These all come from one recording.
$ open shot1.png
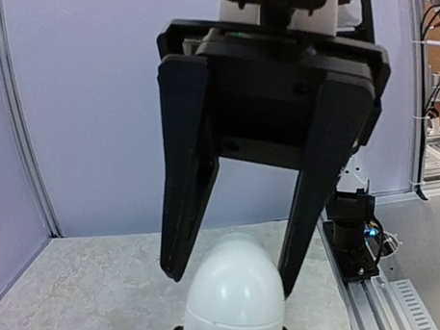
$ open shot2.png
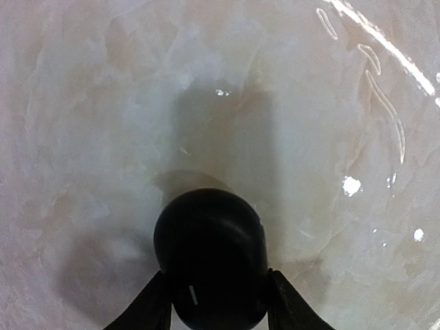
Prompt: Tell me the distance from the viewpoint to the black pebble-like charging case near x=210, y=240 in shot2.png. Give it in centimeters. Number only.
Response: 7

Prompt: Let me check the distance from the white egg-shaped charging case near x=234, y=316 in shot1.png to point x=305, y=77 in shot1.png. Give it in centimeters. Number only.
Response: 9

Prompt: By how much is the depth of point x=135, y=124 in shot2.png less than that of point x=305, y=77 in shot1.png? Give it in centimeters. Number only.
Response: 3

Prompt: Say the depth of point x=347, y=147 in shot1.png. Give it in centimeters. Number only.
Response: 11

